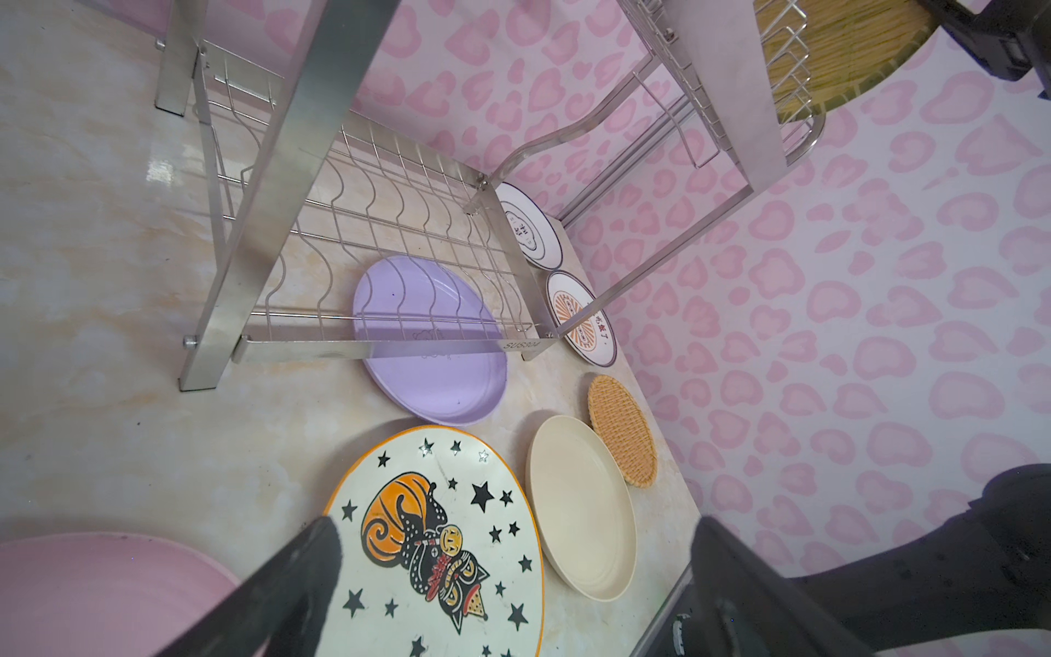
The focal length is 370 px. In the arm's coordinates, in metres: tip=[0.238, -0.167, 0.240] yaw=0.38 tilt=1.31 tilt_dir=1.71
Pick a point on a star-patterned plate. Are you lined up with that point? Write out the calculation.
Star-patterned plate: at (439, 589)
Going straight down, the gripper lands at: (245, 633)
Gap right in the picture ≈ 0.126 m
Gap up in the picture ≈ 0.033 m
Picture right, in the arm's axes = (cos(yaw), sin(yaw)) = (cos(0.38), sin(0.38)) = (0.929, 0.371)
Picture up, in the arm's axes = (-sin(yaw), cos(yaw)) = (-0.371, 0.929)
Move = gap right × picture right + gap up × picture up = 0.126 × (0.929, 0.371) + 0.033 × (-0.371, 0.929) = (0.105, 0.077) m
Target = tip + move = (0.238, -0.167) + (0.105, 0.077) = (0.343, -0.090) m
Length of the move = √(0.105² + 0.077²) = 0.130 m
Lined up (within 0.02 m)? 0.130 ≥ 0.02, so no
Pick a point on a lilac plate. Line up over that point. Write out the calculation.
Lilac plate: at (446, 388)
Going straight down, the gripper lands at: (245, 633)
Gap right in the picture ≈ 0.110 m
Gap up in the picture ≈ 0.207 m
Picture right, in the arm's axes = (cos(yaw), sin(yaw)) = (cos(0.38), sin(0.38)) = (0.929, 0.371)
Picture up, in the arm's axes = (-sin(yaw), cos(yaw)) = (-0.371, 0.929)
Move = gap right × picture right + gap up × picture up = 0.110 × (0.929, 0.371) + 0.207 × (-0.371, 0.929) = (0.025, 0.233) m
Target = tip + move = (0.238, -0.167) + (0.025, 0.233) = (0.263, 0.066) m
Length of the move = √(0.025² + 0.233²) = 0.234 m
Already lined up (within 0.02 m)? 0.234 ≥ 0.02, so no
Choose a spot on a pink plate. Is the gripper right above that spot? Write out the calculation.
Pink plate: at (96, 594)
Going straight down, the gripper lands at: (245, 633)
Gap right in the picture ≈ -0.076 m
Gap up in the picture ≈ 0.012 m
Picture right, in the arm's axes = (cos(yaw), sin(yaw)) = (cos(0.38), sin(0.38)) = (0.929, 0.371)
Picture up, in the arm's axes = (-sin(yaw), cos(yaw)) = (-0.371, 0.929)
Move = gap right × picture right + gap up × picture up = -0.076 × (0.929, 0.371) + 0.012 × (-0.371, 0.929) = (-0.075, -0.017) m
Target = tip + move = (0.238, -0.167) + (-0.075, -0.017) = (0.163, -0.184) m
Length of the move = √((-0.075)² + (-0.017)²) = 0.077 m
Lined up (within 0.02 m)? 0.077 ≥ 0.02, so no
